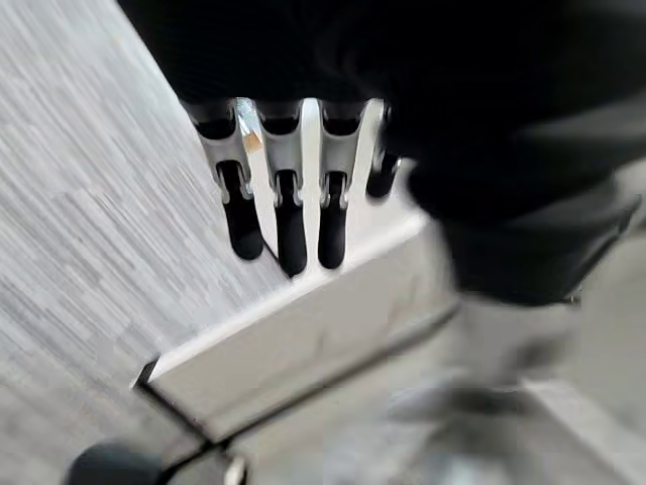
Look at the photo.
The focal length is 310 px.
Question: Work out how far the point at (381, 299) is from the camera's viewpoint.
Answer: 32.8 in.

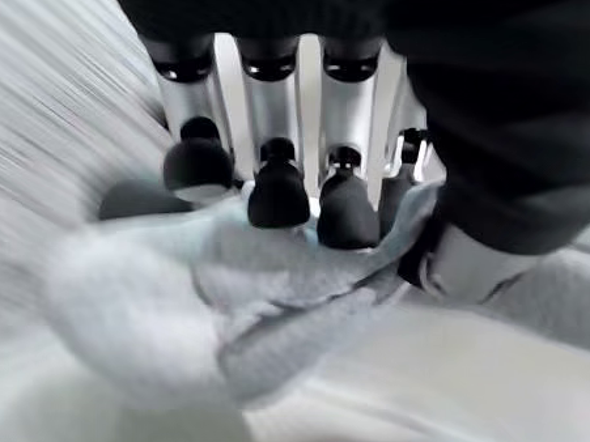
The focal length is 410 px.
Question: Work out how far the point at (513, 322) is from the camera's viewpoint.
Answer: 4.1 in.

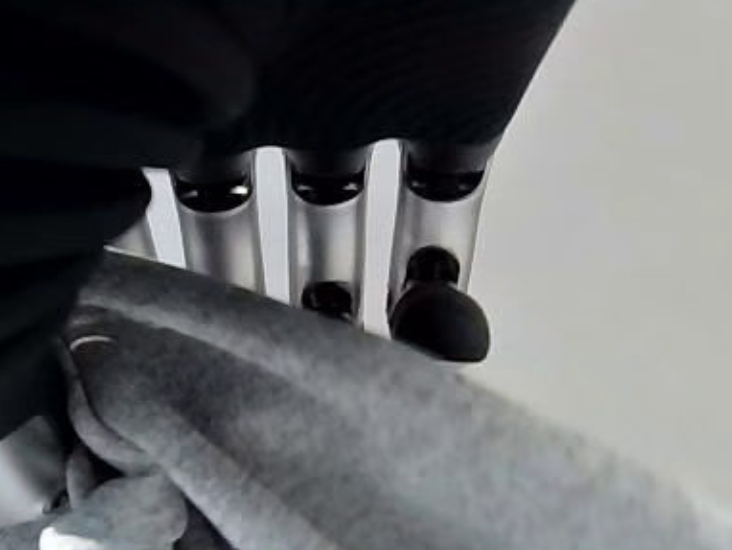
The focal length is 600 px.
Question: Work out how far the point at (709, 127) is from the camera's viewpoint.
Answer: 15.3 in.

